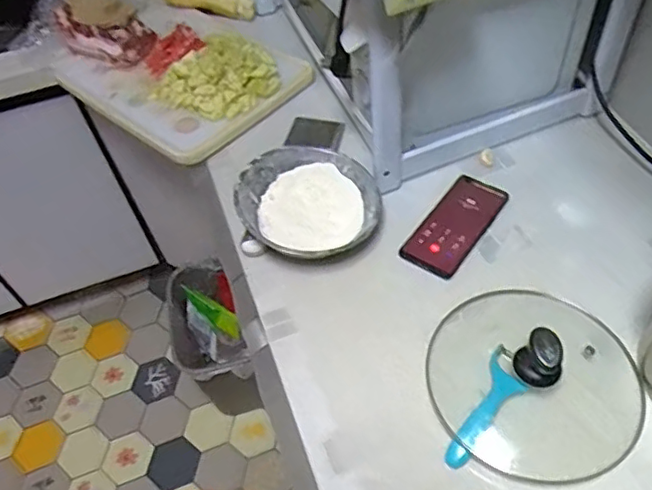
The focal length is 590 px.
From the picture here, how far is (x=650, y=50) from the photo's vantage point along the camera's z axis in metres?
0.79

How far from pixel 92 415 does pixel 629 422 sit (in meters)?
1.27

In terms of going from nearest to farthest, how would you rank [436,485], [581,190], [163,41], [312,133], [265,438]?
[436,485], [581,190], [312,133], [163,41], [265,438]

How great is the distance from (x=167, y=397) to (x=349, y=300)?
89.6 cm

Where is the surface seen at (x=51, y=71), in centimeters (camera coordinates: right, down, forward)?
(-48.4, -30.6, 106.7)

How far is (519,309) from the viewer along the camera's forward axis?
0.68m

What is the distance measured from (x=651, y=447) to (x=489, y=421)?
15.9 cm

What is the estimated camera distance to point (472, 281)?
2.359 feet

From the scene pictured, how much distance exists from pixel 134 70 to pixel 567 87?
71.4cm

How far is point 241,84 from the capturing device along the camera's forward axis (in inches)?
37.46

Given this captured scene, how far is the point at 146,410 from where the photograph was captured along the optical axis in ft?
4.76

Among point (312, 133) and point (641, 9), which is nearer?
point (641, 9)

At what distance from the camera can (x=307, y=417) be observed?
24.77 inches

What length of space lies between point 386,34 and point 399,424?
41.8 cm

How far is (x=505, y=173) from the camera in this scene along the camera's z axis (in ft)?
2.72

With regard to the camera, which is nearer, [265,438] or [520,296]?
[520,296]

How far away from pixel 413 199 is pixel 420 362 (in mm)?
245

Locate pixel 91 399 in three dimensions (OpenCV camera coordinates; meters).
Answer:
(-0.583, 0.385, 1.488)

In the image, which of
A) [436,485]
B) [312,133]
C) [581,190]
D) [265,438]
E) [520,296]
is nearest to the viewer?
[436,485]

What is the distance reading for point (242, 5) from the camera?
1119 millimetres

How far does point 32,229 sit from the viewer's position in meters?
1.42

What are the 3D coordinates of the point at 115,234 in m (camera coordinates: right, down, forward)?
(-0.537, -0.026, 1.532)

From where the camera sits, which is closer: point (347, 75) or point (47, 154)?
point (347, 75)
